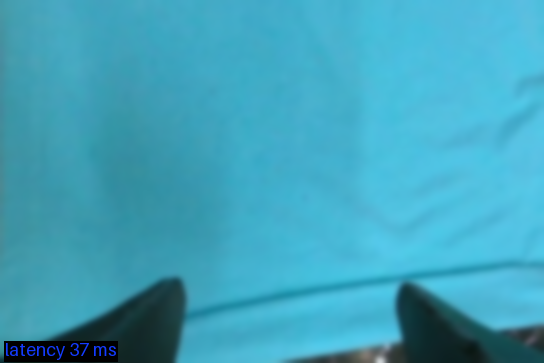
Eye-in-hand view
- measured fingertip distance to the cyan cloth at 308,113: 14 centimetres.
